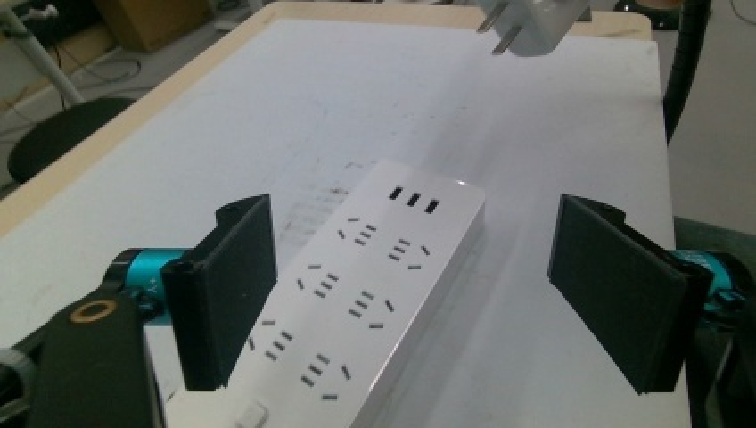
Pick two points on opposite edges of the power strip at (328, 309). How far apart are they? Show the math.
Physical size ≈ 8.9 cm
Edge pixels: (285, 271), (399, 371)
Size in the image = √((399 - 285)² + (371 - 271)²) = 152 px
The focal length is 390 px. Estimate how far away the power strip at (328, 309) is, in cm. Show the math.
Distance = focal length × physical size / size in the image = 390 × 8.9 / 152 = 22.8 cm
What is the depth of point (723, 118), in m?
1.264
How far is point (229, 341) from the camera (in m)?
0.079
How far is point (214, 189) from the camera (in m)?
0.341
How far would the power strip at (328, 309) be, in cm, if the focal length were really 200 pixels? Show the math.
Distance = focal length × physical size / size in the image = 200 × 8.9 / 152 = 11.7 cm
